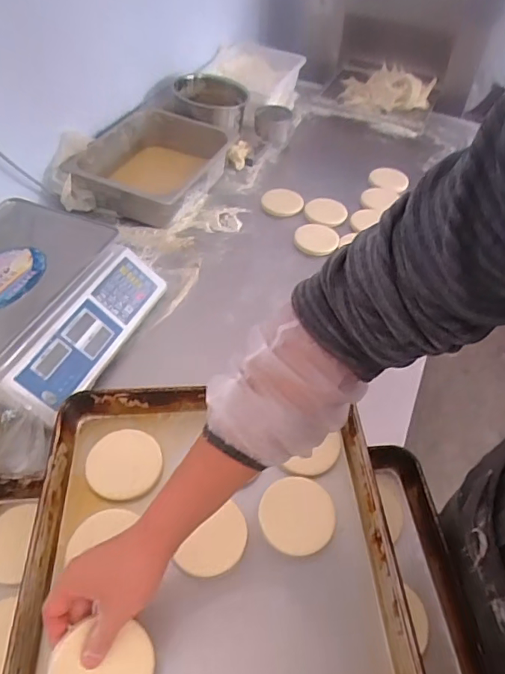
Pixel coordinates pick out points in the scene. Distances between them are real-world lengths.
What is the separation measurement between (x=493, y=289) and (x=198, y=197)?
930 millimetres

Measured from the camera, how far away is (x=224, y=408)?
17.06 inches

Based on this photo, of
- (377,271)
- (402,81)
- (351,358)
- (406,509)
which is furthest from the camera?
(402,81)

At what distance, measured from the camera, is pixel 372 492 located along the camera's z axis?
61.7cm

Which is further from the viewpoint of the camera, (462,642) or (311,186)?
(311,186)

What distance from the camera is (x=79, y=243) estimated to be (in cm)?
86.3

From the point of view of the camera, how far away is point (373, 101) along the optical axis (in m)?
1.50

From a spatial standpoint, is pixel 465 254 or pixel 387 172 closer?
pixel 465 254

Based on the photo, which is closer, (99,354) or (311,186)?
(99,354)

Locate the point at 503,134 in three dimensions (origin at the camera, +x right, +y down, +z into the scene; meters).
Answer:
(0.140, -0.112, 0.272)

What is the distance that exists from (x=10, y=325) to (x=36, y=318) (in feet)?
0.12

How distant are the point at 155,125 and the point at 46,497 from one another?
915mm

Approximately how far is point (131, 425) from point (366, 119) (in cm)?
122.2

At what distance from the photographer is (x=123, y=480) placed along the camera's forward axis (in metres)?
0.65

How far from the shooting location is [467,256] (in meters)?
0.30

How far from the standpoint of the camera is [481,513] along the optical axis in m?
0.54

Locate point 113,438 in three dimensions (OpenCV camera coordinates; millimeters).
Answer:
(-188, 138, 676)

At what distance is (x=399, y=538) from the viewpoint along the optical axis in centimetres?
65.3

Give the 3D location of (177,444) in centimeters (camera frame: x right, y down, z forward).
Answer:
(-10.3, 14.9, 68.7)

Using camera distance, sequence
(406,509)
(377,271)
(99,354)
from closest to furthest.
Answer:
(377,271)
(406,509)
(99,354)

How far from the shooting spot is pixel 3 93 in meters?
1.37

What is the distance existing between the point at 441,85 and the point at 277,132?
0.70m

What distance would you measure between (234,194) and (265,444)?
869 mm
